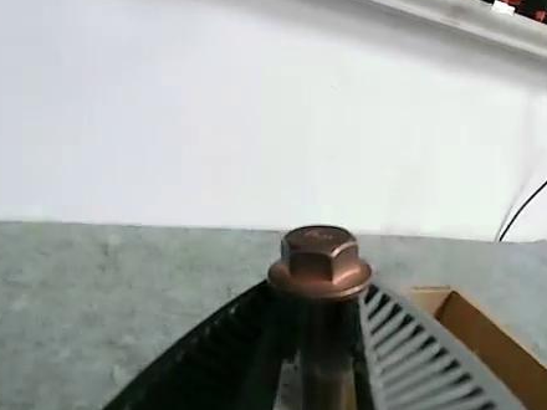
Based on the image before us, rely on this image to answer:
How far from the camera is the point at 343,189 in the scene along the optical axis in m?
0.592

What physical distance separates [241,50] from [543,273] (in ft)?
1.507

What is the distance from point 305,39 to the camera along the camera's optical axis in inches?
19.56

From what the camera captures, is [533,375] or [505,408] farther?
[533,375]

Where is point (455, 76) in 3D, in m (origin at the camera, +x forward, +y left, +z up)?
(0.588, -0.195, 0.138)

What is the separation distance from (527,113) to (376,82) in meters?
0.236

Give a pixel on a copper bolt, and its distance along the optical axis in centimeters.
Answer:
(320, 346), 11.1 centimeters

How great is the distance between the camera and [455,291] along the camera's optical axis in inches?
17.65

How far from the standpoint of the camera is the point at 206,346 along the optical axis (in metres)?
0.109

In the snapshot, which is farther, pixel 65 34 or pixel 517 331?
pixel 517 331

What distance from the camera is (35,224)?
1.517 ft

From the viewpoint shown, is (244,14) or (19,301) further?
(244,14)

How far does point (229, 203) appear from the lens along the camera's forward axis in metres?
0.538

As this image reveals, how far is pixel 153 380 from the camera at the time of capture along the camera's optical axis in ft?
0.328

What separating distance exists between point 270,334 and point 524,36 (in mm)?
585

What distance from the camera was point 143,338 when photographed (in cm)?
36.1

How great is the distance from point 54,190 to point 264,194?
0.612ft

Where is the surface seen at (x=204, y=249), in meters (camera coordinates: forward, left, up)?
(0.498, 0.060, -0.039)
